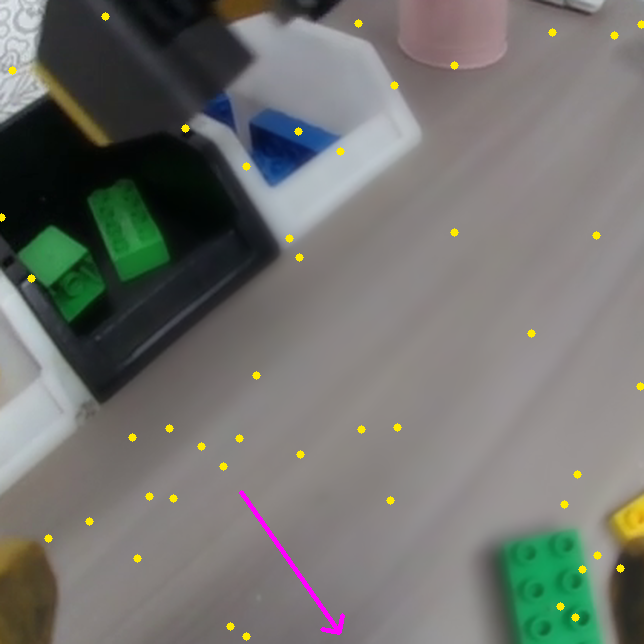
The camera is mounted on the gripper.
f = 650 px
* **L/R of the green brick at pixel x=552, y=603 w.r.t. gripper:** right
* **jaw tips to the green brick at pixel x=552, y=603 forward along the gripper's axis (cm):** 7
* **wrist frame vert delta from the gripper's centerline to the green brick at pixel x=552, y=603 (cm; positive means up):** -12
